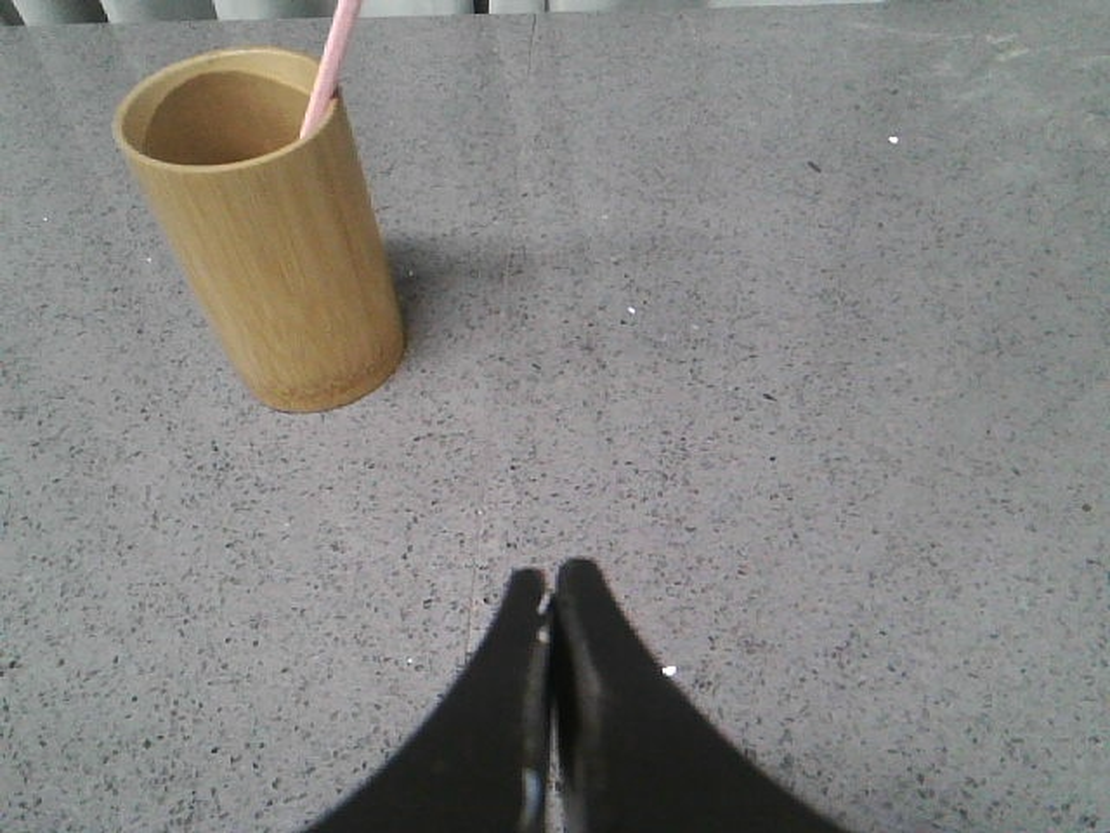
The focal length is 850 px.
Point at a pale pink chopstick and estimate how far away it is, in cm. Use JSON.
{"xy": [318, 103], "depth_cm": 30.0}
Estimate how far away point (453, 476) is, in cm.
35.4
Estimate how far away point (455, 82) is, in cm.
55.5
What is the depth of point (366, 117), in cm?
53.3
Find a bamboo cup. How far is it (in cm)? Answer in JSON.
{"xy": [264, 212], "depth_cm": 29.4}
